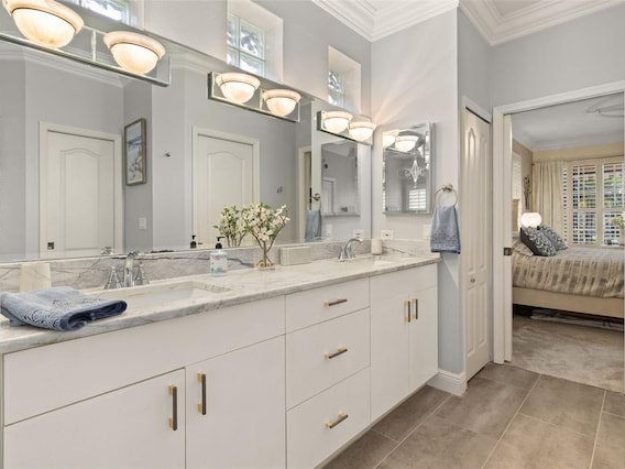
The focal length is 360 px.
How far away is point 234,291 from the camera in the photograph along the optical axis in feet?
4.47

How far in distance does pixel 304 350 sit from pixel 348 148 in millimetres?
1779

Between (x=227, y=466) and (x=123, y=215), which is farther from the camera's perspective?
(x=123, y=215)

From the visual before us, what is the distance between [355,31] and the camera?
9.26 feet

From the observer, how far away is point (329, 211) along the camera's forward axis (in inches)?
104

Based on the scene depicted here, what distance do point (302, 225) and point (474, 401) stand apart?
1.64 meters

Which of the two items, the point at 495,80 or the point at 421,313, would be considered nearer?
the point at 421,313

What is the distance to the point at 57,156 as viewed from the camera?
145 centimetres

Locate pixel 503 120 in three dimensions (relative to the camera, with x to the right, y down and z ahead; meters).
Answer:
(1.57, -0.94, 2.98)

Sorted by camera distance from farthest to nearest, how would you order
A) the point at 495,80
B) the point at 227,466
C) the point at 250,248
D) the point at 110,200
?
the point at 495,80
the point at 250,248
the point at 110,200
the point at 227,466

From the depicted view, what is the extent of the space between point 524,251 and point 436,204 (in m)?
2.65

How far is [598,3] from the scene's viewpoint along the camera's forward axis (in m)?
2.52

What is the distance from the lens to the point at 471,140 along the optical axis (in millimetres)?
2656

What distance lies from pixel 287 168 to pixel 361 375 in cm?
132

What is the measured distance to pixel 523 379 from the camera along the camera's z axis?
2.72 meters

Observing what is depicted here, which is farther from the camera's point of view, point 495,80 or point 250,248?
point 495,80

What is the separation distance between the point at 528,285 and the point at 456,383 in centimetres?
235

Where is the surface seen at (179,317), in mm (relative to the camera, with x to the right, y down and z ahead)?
(-403, 252, 1097)

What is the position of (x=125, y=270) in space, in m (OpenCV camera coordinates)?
(-0.79, 0.15, 1.52)

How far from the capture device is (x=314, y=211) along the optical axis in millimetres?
2527

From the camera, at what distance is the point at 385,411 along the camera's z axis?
6.52ft

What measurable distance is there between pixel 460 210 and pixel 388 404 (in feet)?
4.41

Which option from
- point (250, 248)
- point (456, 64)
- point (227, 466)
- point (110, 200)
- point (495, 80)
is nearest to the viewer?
point (227, 466)
